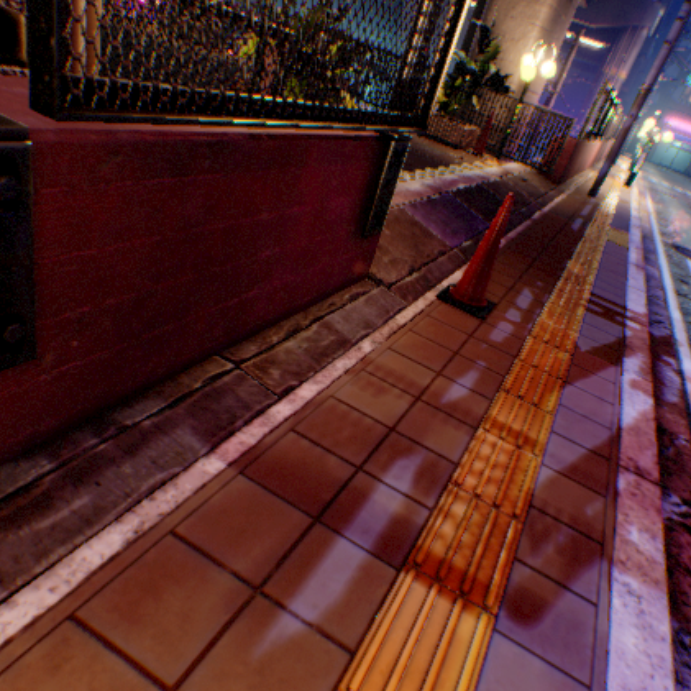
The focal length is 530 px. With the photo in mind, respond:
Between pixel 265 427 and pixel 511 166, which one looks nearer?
pixel 265 427

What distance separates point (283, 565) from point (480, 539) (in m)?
0.76

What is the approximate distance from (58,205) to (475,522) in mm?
1729

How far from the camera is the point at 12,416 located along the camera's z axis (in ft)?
5.19

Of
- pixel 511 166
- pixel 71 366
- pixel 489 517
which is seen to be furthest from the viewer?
pixel 511 166

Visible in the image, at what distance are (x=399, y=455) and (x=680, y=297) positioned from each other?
686 cm

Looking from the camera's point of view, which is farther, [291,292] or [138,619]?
[291,292]

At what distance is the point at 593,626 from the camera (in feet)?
5.63

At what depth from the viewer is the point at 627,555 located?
6.76 feet

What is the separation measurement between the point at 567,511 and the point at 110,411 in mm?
1896

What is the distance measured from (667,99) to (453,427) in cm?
7557

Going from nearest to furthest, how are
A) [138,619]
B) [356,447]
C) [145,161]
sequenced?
[138,619] → [145,161] → [356,447]

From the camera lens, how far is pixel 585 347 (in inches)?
156

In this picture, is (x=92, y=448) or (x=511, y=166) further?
(x=511, y=166)

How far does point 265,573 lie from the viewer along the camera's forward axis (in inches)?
62.3

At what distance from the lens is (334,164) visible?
2.59 m

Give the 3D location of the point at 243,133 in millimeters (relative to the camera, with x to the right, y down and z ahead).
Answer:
(-358, -755, 1952)

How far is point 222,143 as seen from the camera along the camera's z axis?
1.85 meters

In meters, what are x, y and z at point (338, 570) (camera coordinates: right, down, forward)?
(-0.02, 0.73, 1.66)

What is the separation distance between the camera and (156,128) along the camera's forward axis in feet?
5.36

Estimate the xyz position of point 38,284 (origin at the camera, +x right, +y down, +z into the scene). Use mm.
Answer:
(-815, -158, 1466)

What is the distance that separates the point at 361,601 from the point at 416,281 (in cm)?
281

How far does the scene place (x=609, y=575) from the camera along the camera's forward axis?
1.94 m
